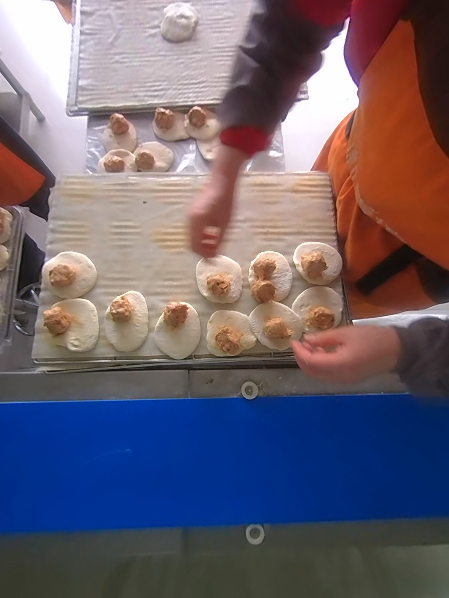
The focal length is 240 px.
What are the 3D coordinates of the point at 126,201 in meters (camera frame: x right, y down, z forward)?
(-0.209, -0.209, 0.508)

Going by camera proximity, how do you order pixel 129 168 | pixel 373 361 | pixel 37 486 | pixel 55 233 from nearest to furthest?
pixel 373 361 < pixel 37 486 < pixel 55 233 < pixel 129 168

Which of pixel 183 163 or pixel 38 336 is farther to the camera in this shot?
pixel 183 163

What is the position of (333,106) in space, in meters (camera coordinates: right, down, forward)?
(0.734, -1.301, 1.607)

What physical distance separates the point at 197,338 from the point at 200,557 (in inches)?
59.66

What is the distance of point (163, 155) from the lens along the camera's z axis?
58.4 centimetres

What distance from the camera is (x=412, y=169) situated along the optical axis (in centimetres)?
20.9

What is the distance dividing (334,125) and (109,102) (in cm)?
165.7

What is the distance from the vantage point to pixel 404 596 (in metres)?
1.076

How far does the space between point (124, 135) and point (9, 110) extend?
1.349m

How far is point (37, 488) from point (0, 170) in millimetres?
850

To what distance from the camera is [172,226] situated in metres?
0.494

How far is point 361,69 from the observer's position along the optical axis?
252 mm

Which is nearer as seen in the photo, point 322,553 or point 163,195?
point 163,195

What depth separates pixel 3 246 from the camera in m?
0.664

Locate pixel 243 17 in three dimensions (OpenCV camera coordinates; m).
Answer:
(0.052, -0.769, 0.649)

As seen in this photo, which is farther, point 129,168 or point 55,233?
point 129,168

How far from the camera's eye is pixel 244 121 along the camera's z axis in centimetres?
34.1

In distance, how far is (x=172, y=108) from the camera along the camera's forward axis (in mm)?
603

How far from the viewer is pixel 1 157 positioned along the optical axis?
0.696 meters

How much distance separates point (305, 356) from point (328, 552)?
63.05 inches

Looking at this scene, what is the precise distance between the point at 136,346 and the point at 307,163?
192.1cm

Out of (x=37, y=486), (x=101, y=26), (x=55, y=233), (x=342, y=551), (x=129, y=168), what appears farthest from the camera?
(x=342, y=551)
